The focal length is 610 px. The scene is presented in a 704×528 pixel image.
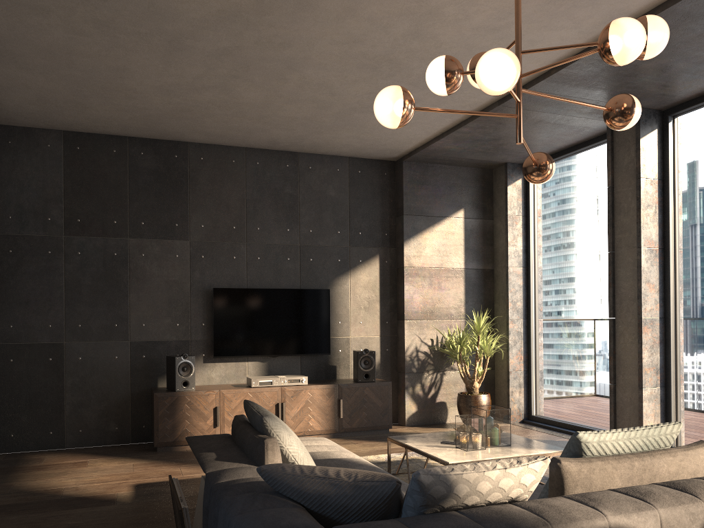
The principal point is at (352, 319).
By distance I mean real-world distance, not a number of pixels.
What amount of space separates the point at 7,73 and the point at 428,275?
4440 millimetres

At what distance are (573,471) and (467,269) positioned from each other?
513 centimetres

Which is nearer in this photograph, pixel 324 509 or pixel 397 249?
pixel 324 509

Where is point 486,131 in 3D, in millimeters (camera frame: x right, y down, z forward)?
(1291, -1806, 5834)

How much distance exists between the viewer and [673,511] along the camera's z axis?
6.60 feet

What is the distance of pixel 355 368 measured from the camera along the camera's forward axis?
6510 mm

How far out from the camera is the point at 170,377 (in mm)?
5798

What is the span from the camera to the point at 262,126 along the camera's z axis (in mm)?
5777

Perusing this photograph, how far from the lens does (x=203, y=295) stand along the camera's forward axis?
6.28 meters

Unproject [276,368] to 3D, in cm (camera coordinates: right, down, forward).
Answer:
(-82, 52, 655)

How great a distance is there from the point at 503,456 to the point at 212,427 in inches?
117

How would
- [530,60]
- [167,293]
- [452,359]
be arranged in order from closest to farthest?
1. [530,60]
2. [167,293]
3. [452,359]

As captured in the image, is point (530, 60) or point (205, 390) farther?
point (205, 390)

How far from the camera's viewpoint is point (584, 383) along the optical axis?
6.27 meters

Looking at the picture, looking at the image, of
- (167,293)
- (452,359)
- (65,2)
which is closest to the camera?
(65,2)

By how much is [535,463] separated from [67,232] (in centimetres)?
522

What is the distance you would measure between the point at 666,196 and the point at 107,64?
4623 millimetres

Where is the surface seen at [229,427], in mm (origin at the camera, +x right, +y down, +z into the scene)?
(-1175, 1043, 5848)

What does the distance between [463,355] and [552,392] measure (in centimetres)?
107

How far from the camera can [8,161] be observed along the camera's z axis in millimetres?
5656

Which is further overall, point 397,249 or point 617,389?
point 397,249

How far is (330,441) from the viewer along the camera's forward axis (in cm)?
428

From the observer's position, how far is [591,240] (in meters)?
6.15
